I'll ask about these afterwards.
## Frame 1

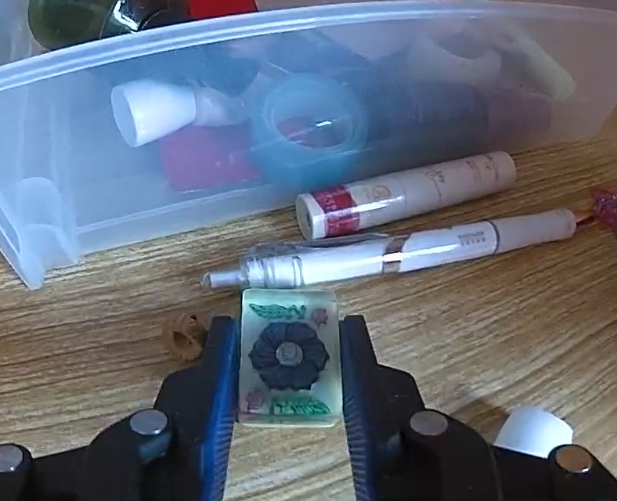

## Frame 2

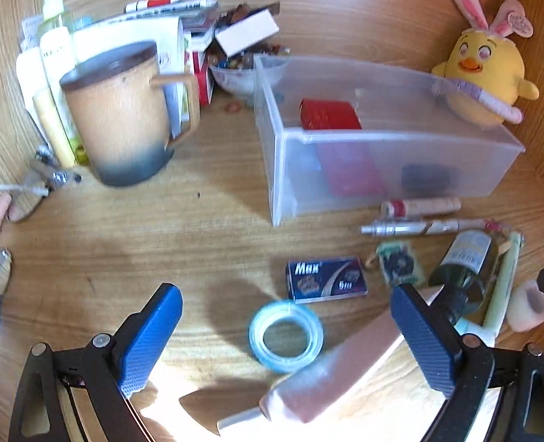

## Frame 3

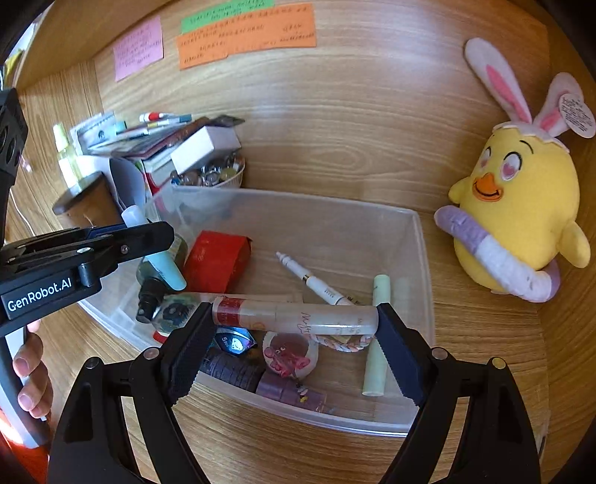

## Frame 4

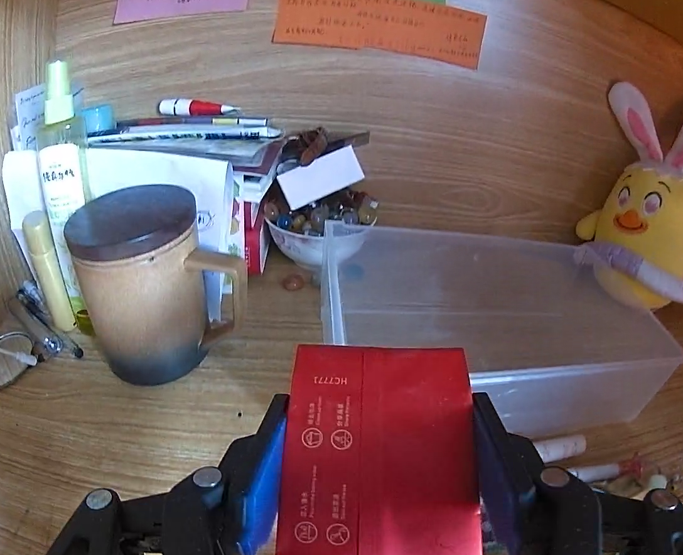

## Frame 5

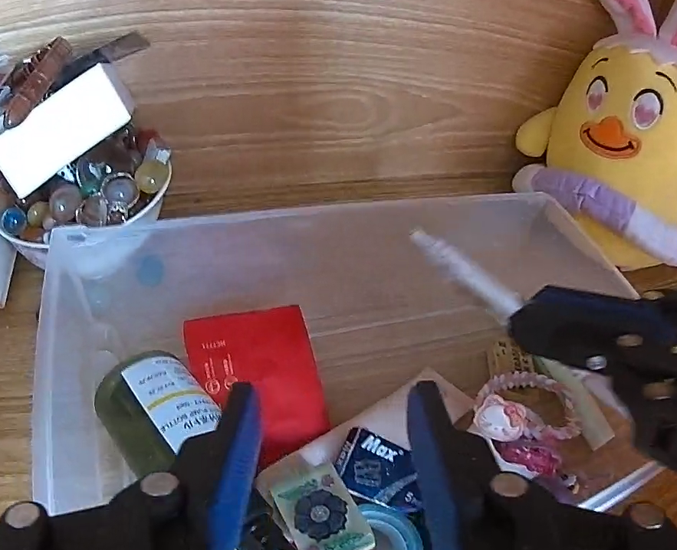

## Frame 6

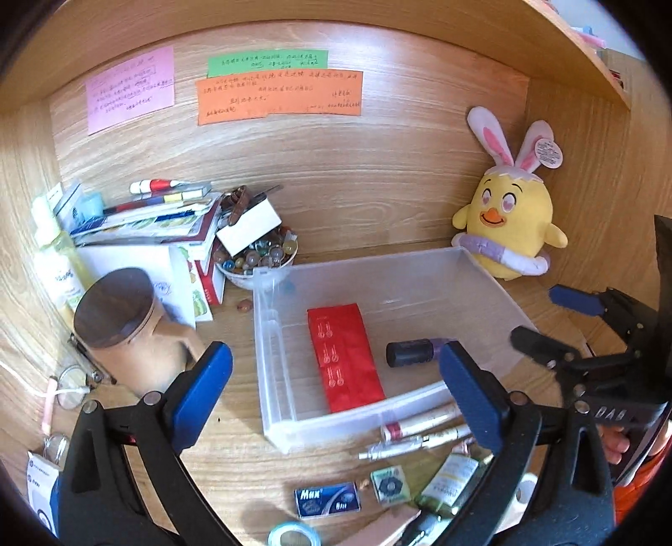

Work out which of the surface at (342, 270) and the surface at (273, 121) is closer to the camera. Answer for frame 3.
the surface at (342, 270)
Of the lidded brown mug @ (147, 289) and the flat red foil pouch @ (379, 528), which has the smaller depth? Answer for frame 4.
the flat red foil pouch
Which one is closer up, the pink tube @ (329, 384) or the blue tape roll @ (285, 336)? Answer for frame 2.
the pink tube
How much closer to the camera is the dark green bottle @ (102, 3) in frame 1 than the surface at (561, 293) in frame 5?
0.033 meters
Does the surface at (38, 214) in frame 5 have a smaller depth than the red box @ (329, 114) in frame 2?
yes
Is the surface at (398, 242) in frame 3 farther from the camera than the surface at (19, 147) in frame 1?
yes
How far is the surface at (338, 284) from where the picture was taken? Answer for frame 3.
0.211 meters
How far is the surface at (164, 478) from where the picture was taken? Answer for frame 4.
0.187 meters
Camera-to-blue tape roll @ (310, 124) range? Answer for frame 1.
0.126 meters
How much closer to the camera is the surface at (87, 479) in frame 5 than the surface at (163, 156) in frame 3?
0.128 meters
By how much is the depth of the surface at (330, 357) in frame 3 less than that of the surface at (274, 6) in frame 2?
0.089 meters
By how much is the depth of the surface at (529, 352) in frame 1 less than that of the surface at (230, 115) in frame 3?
0.144 meters
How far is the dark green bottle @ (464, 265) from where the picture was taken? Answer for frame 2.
0.120 meters
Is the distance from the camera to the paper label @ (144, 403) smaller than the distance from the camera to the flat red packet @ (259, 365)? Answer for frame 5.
yes
